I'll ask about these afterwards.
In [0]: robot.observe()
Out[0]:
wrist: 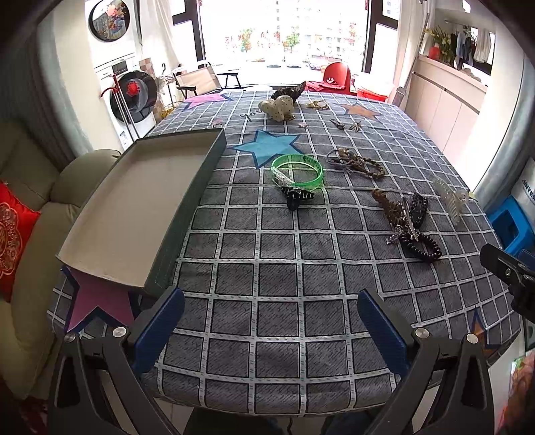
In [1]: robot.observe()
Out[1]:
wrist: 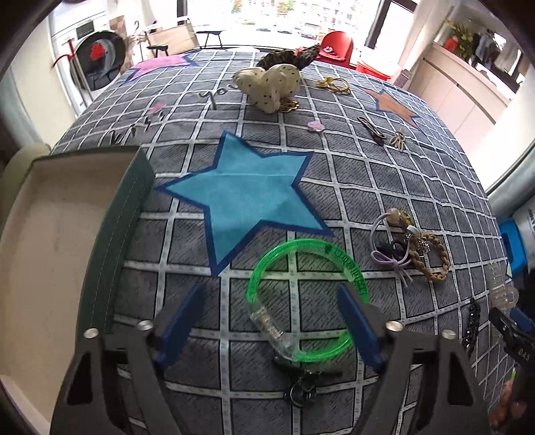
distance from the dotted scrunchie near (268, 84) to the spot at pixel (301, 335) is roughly 22.5 centimetres
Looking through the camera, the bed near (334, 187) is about 16.6 centimetres away.
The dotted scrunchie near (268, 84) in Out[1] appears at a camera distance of 17.6 centimetres.
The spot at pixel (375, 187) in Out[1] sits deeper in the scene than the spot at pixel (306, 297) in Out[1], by 4.9 centimetres.
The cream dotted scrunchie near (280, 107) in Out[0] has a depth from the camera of 38.7 centimetres.
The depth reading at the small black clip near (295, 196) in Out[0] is 24.9 centimetres.
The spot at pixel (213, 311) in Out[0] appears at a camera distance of 17.9 centimetres.
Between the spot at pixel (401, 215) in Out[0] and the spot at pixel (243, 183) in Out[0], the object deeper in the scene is the spot at pixel (243, 183) in Out[0].
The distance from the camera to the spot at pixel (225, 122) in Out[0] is 42.0 centimetres.
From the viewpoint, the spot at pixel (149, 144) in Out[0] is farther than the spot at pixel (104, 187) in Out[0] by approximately 6.8 centimetres.
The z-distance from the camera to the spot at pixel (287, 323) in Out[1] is 11.6 centimetres.
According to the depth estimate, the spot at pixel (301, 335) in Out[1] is 11.3 centimetres from the camera.
